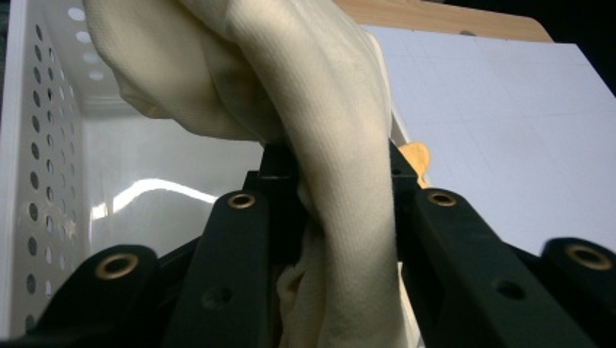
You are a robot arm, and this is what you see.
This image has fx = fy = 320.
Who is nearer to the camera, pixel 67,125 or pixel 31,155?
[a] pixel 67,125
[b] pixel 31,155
[b]

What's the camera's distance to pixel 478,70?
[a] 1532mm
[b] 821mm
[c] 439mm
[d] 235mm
[c]

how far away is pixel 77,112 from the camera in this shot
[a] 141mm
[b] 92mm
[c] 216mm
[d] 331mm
[c]

